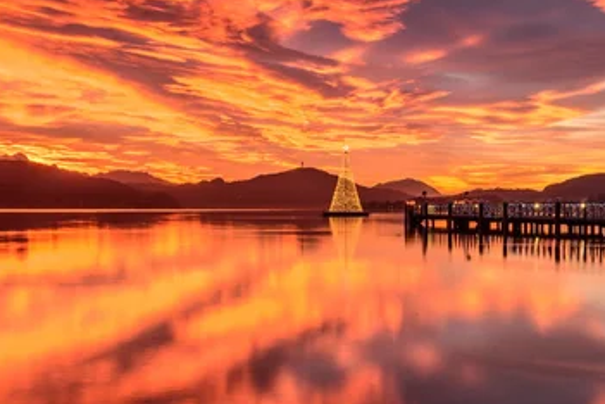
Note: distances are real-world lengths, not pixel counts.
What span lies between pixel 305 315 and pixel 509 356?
32.4 feet

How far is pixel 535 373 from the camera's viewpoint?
64.9 feet

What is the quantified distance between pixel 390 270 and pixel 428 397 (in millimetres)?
33200

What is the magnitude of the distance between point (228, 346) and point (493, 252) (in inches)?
1704

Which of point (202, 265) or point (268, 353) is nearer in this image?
point (268, 353)

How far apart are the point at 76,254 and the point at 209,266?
1449 centimetres

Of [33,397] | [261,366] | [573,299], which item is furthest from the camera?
[573,299]

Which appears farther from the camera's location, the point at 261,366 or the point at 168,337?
the point at 168,337

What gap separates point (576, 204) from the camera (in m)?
76.9

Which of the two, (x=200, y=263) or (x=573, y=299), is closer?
(x=573, y=299)

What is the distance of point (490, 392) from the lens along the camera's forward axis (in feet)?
57.6

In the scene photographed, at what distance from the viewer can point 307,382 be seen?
60.0 feet

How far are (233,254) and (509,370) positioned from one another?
4280 cm

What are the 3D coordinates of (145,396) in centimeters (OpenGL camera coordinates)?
(-351, -433, -1681)

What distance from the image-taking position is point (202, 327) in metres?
26.6

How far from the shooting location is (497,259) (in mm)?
55416

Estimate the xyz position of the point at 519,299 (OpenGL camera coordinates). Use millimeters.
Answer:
(9483, -4265, -34501)

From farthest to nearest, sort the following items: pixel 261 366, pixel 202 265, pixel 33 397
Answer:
pixel 202 265
pixel 261 366
pixel 33 397

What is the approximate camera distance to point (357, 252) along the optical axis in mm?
67175

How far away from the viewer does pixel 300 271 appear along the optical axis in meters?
48.1

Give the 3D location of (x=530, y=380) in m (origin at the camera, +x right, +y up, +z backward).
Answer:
(5.42, -4.27, -18.93)

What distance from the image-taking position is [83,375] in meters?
18.7

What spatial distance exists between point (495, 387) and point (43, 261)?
4062 centimetres
